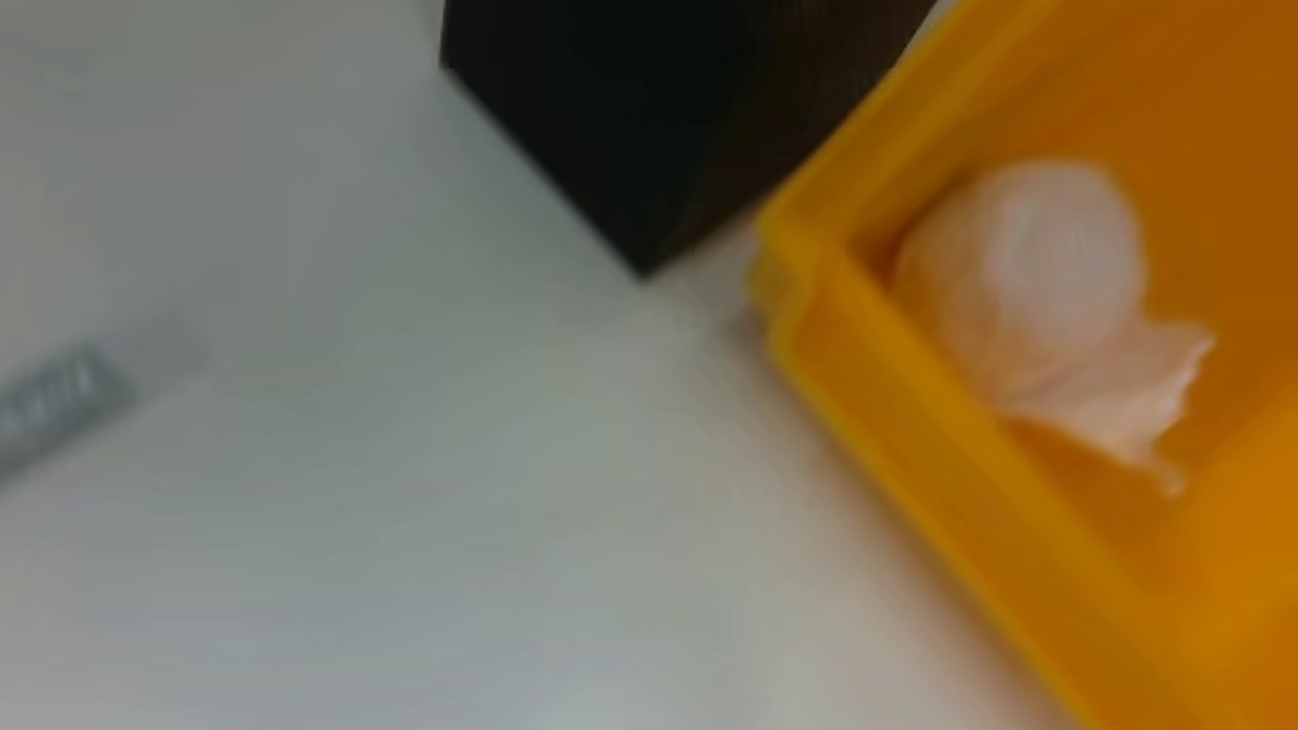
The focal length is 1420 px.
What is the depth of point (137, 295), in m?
0.29
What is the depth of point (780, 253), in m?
0.26
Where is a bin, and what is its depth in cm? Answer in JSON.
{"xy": [969, 519], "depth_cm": 25.9}
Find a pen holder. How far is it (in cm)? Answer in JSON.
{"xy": [686, 22], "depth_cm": 24.0}
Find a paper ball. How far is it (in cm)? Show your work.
Pixel: (1051, 304)
Edges: (958, 189), (1172, 425)
Size in pixels = √((1172 - 958)² + (425 - 189)²) = 319 px
Actual size ≈ 6.4 cm
Depth = focal length · actual size / size in pixels = 1420 · 6.4 / 319 = 28.5 cm
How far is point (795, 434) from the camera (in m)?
0.30
